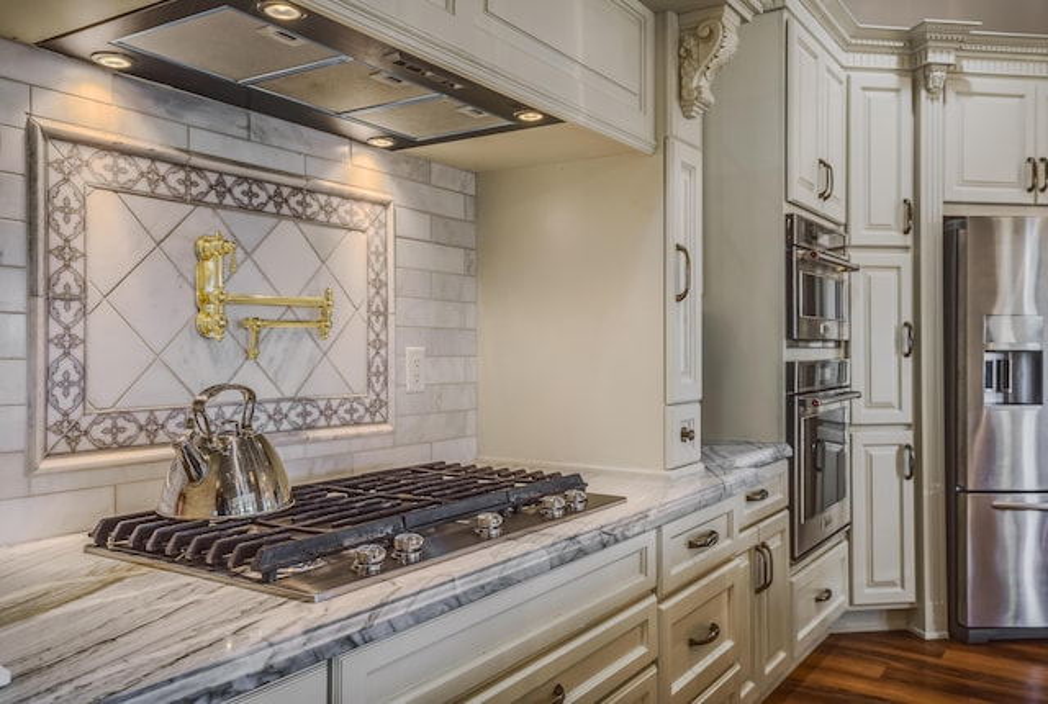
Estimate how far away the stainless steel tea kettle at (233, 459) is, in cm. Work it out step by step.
Edge pixels: (224, 383), (224, 519)
Actual size ≈ 21.6 cm
Size in the image = 519 - 383 = 136 px
Focal length ≈ 860 px
Distance from the camera = focal length * actual size / size in the image = 860 * 21.6 / 136 = 136.6 cm
